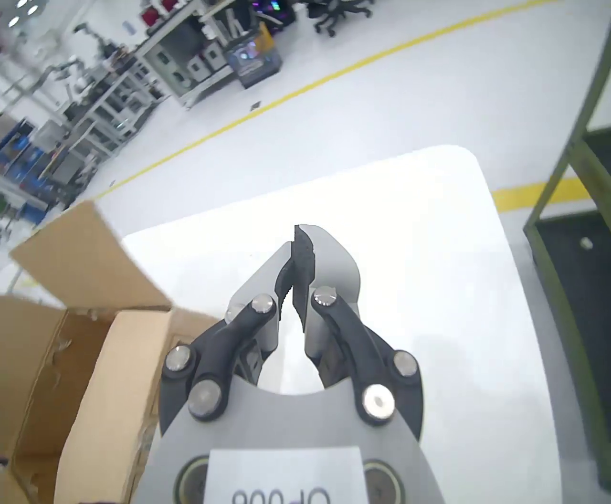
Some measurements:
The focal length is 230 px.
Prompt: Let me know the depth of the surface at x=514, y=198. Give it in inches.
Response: 31.7 inches

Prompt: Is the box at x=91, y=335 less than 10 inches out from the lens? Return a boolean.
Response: false

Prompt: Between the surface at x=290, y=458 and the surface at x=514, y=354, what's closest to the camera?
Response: the surface at x=290, y=458

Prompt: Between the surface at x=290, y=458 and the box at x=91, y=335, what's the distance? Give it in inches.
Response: 20.3 inches

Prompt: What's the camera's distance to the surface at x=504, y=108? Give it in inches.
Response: 39.1 inches

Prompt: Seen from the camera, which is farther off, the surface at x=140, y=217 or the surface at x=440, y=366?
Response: the surface at x=140, y=217

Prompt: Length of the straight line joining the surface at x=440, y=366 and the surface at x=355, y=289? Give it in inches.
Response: 8.3 inches

